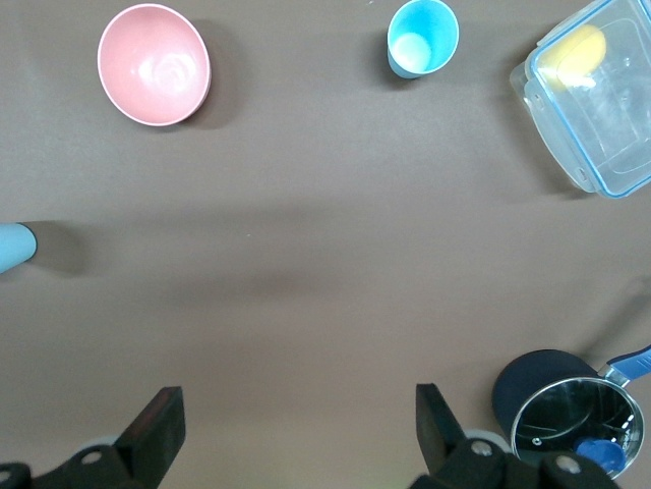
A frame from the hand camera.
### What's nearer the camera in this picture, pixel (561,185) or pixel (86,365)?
pixel (561,185)

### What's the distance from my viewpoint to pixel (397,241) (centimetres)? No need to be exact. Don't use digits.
fifty-five centimetres

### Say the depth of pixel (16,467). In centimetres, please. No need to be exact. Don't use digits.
ten centimetres

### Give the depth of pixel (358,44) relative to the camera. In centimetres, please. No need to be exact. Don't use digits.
fifty centimetres

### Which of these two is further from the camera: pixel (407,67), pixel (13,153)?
pixel (13,153)

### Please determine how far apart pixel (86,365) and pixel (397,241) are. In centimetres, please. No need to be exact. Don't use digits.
fifty-two centimetres

